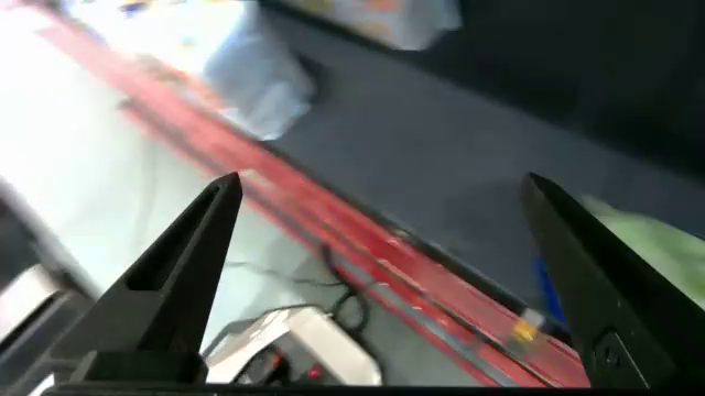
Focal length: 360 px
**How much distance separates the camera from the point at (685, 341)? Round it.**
It's 7cm away.

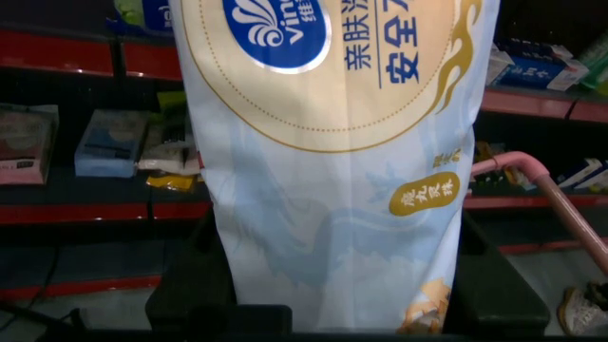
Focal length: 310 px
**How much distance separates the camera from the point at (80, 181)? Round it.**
It's 70cm away.

